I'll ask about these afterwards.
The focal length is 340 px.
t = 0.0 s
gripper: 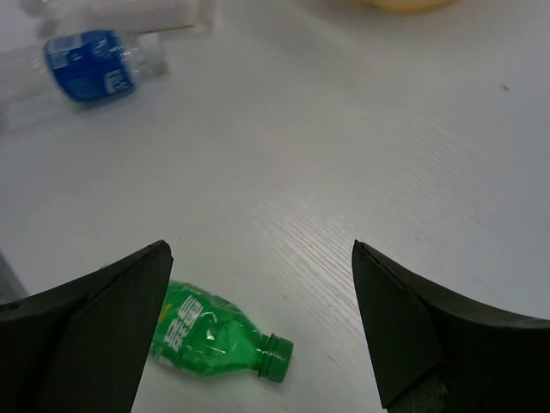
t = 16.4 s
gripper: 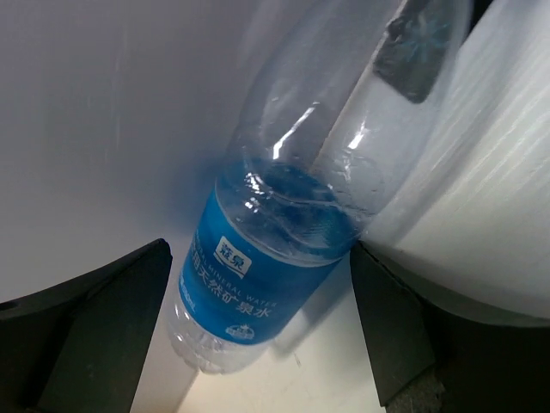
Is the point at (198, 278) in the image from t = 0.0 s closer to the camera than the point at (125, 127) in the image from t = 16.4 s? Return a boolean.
False
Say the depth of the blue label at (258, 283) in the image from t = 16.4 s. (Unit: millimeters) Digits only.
133
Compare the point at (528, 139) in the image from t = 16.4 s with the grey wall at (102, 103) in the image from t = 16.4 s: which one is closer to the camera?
point at (528, 139) in the image from t = 16.4 s
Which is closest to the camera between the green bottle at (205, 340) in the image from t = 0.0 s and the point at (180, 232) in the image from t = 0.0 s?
green bottle at (205, 340) in the image from t = 0.0 s
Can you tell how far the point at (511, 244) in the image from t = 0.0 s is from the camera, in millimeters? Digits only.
289
